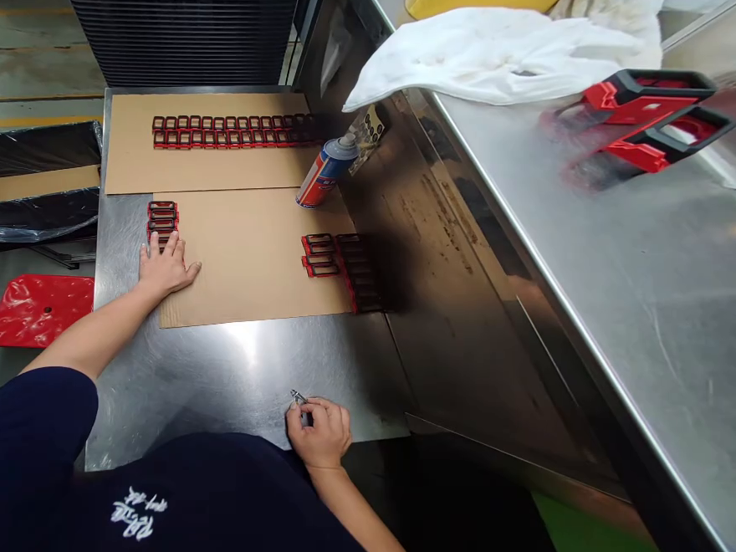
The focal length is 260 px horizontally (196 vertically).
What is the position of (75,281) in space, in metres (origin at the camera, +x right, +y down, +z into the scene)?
(-0.904, 0.030, 0.566)

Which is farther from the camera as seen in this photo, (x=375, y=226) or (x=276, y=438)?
(x=375, y=226)

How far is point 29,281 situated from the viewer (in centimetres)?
48.0

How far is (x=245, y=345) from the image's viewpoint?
463 mm

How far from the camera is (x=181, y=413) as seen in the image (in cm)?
37.8

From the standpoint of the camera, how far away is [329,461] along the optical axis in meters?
0.429

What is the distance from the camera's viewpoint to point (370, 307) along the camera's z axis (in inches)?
23.64

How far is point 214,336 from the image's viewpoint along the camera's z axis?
1.448 feet

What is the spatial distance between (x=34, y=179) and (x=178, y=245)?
35.73 inches

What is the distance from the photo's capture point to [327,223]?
2.091 ft

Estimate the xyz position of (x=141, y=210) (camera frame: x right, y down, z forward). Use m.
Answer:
(-0.461, -0.198, 0.442)

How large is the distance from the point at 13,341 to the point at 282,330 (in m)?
0.877

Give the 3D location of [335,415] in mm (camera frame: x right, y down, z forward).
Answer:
(-48, 300, 461)

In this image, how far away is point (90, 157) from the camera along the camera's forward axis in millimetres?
601

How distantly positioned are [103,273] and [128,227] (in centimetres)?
14.6

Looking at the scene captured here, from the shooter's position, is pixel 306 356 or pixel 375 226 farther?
pixel 375 226

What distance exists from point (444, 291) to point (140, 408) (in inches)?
22.07

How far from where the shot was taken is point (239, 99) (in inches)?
25.06

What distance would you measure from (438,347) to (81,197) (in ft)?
3.093

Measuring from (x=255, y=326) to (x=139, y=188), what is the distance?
48.9 centimetres
